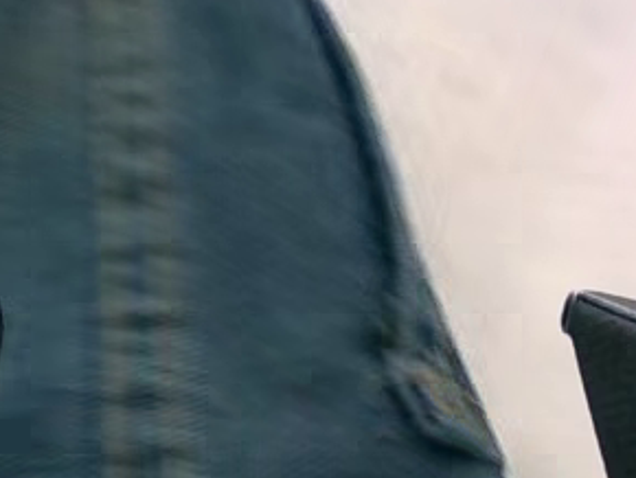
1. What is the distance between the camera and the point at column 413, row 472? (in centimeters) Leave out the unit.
12.7
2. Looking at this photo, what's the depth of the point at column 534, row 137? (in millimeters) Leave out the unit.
205
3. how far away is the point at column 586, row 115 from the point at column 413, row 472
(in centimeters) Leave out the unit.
11.8
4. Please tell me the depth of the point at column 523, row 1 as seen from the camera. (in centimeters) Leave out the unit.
23.0
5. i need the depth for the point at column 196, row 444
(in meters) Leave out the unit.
0.121
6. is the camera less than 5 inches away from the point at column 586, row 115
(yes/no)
no
